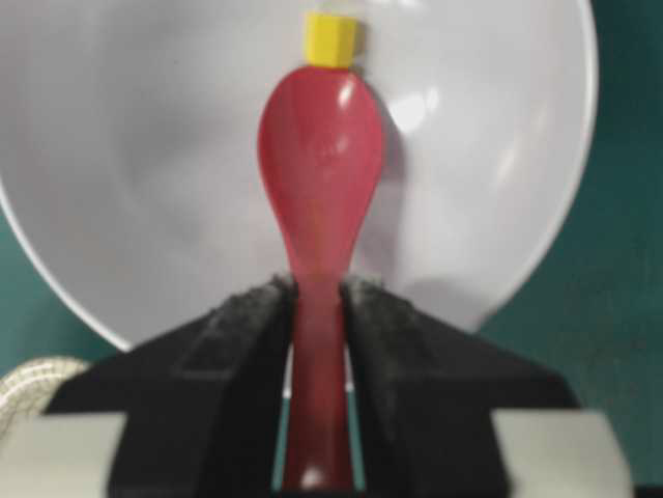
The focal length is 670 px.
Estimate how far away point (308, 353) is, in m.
0.136
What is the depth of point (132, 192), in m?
0.189
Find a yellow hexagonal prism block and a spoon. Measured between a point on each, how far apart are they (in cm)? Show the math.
Yellow hexagonal prism block: pixel (332, 38), depth ≈ 18.9 cm
Spoon: pixel (318, 208), depth ≈ 17.8 cm
Gap across the image ≈ 4.8 cm
Depth gap = 18.9 - 17.8 = 1.1 cm
Distance = sqrt(gap across the image^2 + depth gap^2) = sqrt(4.8^2 + 1.1^2) = 4.9 cm
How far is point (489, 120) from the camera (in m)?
0.181
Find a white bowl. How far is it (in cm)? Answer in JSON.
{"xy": [124, 155], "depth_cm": 19.0}
